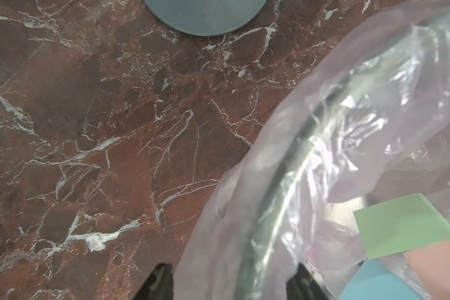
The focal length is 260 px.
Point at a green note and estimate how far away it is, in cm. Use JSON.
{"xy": [401, 231], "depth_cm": 19.9}
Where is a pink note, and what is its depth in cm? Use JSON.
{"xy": [445, 281], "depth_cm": 18.3}
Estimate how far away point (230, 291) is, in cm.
7.0
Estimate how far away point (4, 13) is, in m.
0.343
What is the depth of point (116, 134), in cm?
33.5
